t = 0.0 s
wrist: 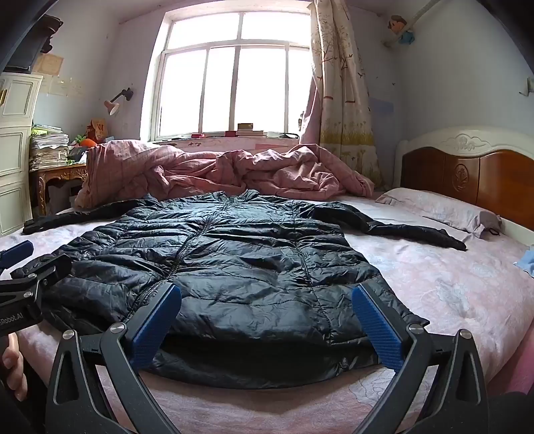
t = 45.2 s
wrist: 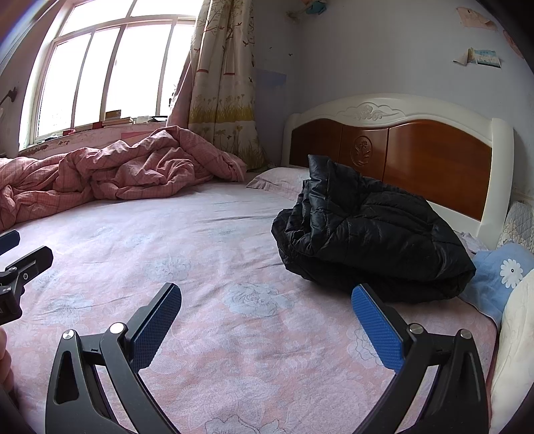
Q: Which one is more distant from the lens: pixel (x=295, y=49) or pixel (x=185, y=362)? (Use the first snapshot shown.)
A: pixel (x=295, y=49)
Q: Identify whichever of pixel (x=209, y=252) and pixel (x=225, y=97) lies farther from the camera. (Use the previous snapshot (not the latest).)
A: pixel (x=225, y=97)
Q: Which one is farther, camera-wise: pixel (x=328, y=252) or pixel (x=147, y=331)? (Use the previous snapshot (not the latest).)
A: pixel (x=328, y=252)
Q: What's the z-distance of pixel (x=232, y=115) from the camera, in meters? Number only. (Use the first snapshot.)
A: 1.539
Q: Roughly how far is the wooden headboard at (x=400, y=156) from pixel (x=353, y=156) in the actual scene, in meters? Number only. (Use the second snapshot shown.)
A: 0.278
